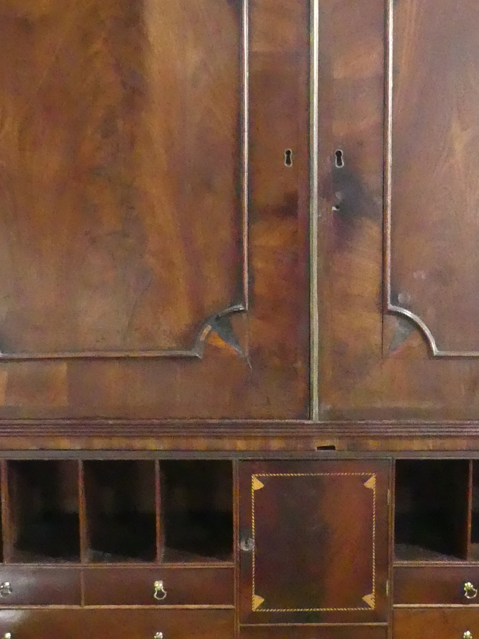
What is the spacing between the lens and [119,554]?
250 cm

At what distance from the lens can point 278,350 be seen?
230 centimetres

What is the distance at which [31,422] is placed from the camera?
7.65 ft

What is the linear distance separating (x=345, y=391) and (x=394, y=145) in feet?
1.44

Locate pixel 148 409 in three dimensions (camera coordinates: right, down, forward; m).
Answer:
(-0.16, 0.16, 2.32)

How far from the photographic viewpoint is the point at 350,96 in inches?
89.2

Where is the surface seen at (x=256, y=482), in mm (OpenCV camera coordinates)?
(32, 301, 2366)

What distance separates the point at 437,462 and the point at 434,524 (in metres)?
0.13

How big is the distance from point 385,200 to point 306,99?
0.72ft

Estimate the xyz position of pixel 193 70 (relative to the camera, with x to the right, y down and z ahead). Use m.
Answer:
(-0.08, -0.43, 2.26)

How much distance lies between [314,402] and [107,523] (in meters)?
0.58

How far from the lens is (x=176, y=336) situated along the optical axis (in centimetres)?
231

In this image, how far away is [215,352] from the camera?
2.31 meters

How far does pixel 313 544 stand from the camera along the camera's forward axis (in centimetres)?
238

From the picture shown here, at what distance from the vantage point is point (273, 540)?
2.39 metres

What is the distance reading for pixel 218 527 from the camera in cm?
259

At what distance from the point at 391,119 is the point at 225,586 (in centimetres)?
91

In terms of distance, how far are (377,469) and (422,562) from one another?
0.21 m
